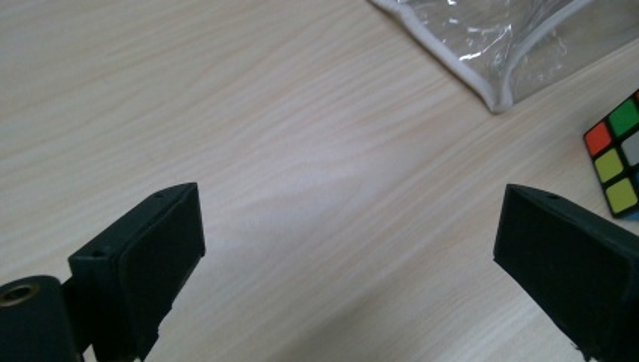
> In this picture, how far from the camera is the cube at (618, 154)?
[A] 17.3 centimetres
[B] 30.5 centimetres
A
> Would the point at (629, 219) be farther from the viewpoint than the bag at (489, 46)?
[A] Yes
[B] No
B
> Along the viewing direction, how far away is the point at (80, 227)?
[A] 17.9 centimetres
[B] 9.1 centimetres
A
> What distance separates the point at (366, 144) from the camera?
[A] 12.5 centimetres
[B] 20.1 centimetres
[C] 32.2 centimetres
B
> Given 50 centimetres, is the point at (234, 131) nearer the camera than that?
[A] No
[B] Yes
B
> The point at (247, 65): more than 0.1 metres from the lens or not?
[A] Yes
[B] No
A
